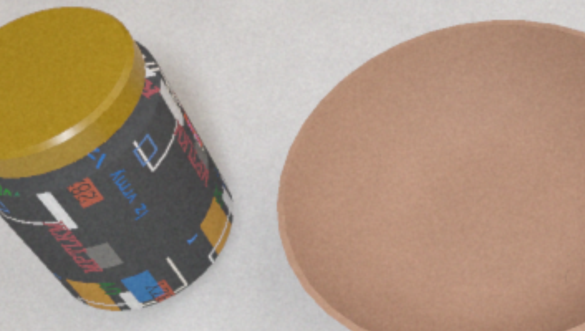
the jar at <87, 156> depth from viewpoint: 39.8 centimetres.
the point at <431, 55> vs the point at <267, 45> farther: The point at <267, 45>.
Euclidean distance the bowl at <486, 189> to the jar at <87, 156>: 17.0 centimetres.
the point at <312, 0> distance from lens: 56.7 centimetres.
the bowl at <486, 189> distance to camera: 45.0 centimetres.
